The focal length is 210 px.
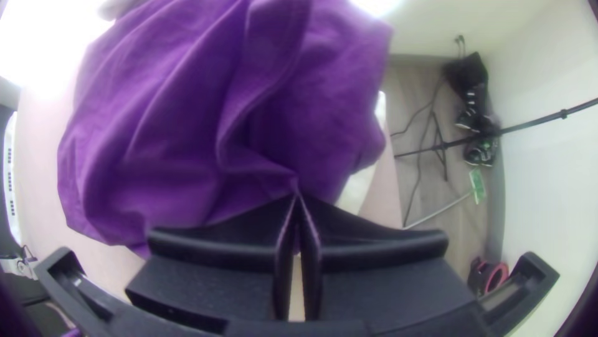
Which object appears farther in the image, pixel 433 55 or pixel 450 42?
pixel 433 55

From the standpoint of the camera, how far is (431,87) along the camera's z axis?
3.655 feet

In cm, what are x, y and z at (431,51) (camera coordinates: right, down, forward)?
(76.0, -52.8, 98.2)

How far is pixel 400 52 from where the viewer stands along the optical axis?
1030 millimetres

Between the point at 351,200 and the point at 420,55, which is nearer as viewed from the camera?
the point at 351,200

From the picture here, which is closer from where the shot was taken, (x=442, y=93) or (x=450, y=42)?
(x=450, y=42)

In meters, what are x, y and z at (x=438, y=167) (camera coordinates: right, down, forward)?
(0.801, 0.141, 1.046)

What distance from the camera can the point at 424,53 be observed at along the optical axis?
1015mm

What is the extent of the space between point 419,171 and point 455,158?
29.7 centimetres

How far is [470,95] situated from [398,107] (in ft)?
1.772

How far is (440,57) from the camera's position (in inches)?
40.64

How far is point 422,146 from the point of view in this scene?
3.490 feet

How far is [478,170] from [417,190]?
550mm

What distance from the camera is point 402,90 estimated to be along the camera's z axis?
110.7 centimetres

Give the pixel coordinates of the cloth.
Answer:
(187, 125)

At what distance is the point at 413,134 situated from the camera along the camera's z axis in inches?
42.25

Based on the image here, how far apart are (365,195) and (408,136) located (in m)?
1.040

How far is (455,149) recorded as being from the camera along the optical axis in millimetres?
1062
